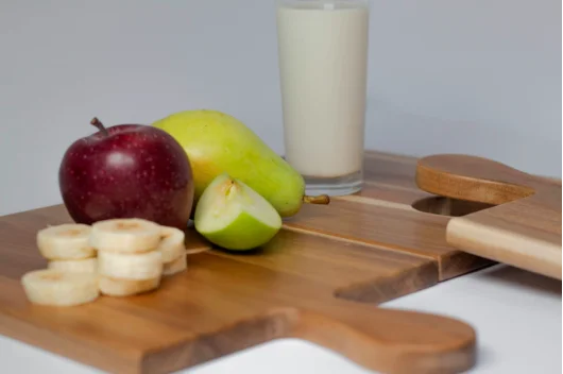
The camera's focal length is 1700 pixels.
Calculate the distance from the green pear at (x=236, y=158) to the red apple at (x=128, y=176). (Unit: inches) It's about 3.4 inches.
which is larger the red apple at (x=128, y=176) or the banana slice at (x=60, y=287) bigger is the red apple
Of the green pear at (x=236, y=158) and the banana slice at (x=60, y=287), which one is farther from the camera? Looks like the green pear.
